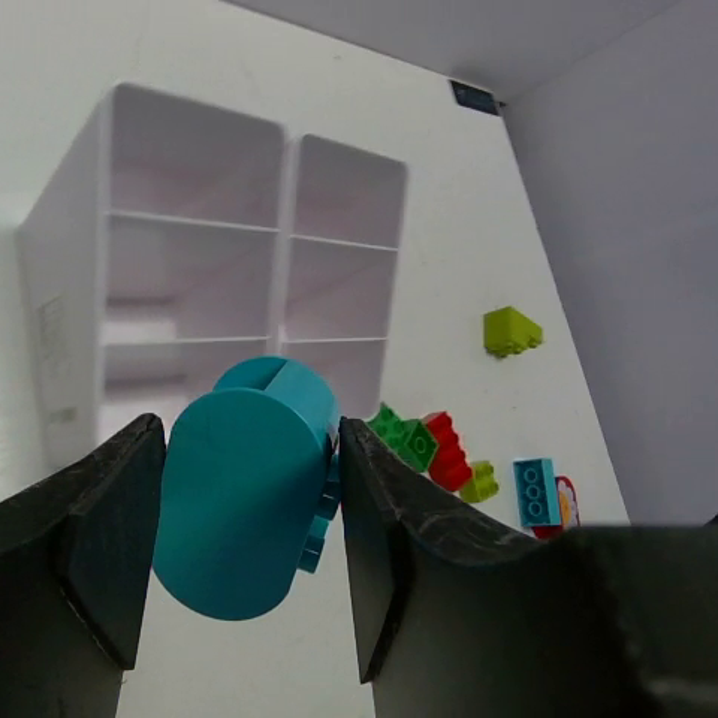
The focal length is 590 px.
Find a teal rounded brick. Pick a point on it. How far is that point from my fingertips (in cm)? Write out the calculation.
Where the fingertips would meet: pixel (251, 430), depth ≈ 14.9 cm
Teal rounded brick: pixel (250, 501), depth ≈ 14.3 cm
Ahead = object depth - fingertip depth = 14.3 - 14.9 = -0.6 cm
Right of the fingertips ≈ 0.0 cm
Down from the fingertips ≈ 1.7 cm
Total distance = √(ahead² + right² + down²) = √((-0.6)² + 0.0² + 1.7²) = 1.8 cm
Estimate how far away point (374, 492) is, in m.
0.094
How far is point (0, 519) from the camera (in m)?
0.081
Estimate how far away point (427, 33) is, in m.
0.608
